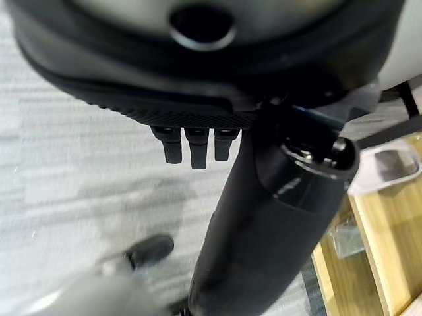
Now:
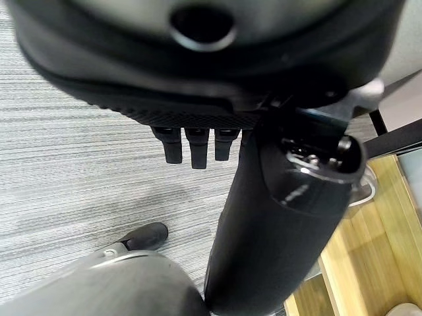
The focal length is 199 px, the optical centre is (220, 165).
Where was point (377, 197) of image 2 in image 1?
[420, 177]
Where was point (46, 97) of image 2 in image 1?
hidden
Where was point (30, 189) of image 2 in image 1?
[83, 159]
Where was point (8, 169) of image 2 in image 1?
[63, 139]
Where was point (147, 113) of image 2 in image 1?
on the gripper
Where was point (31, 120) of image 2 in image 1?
hidden
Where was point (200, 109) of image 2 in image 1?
on the gripper
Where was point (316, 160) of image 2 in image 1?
on the gripper
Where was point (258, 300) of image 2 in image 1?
on the gripper
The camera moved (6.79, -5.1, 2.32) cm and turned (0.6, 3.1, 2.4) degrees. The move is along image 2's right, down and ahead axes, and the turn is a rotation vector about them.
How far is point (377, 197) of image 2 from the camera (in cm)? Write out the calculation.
Match in image 1: (420, 177)
Lens distortion: small
Without the rotation = (420, 177) rotated by (-0.6, -3.1, -2.4) degrees = (400, 171)
Parallax in y = 171 − 197 = -26 px
Pixels from centre = 171 − 165 = 6 px
Depth = (focal length × move down − pixels from centre × move ahead) / parallax = (199 × (-5.1) − 6 × 2.32) / (-26) = (-1014.9 − 13.92) / (-26) = -1028.82 / (-26) = 39.6 cm
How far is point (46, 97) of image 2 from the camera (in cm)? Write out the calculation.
Match in image 1: hidden, so can't triangulate
Depth by eye ≈ 49.8 cm
